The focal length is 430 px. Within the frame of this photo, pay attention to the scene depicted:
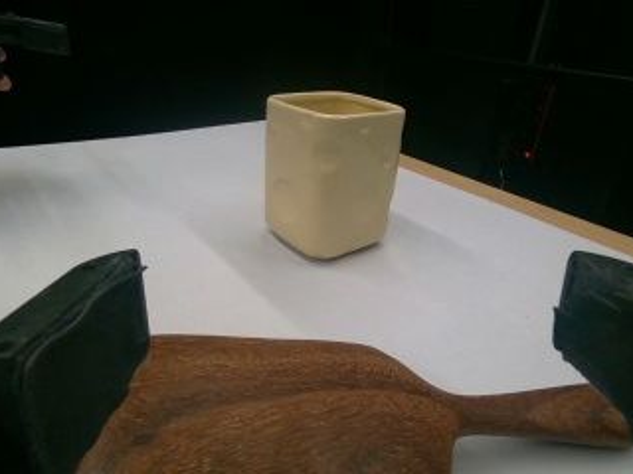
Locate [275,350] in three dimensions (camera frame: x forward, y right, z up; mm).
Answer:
(191, -18, -51)

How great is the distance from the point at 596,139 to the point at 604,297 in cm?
181.3

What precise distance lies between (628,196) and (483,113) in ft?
1.852

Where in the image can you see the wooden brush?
(309, 405)

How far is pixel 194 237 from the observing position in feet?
1.140

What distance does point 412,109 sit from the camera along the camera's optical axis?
1.679 m

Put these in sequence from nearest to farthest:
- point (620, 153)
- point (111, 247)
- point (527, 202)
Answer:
point (111, 247) < point (527, 202) < point (620, 153)

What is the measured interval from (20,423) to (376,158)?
272 millimetres

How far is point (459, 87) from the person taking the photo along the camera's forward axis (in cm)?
156.1

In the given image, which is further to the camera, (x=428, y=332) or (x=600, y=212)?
(x=600, y=212)

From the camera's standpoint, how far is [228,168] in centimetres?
49.6

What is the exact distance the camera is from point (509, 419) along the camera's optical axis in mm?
186

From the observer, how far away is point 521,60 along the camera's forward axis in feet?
5.895

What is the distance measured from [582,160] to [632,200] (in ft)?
0.747

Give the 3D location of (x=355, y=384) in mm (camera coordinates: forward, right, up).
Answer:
(176, 16, -60)

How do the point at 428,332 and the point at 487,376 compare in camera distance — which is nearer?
the point at 487,376

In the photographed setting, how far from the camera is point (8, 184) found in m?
0.411

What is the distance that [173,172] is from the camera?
0.471m
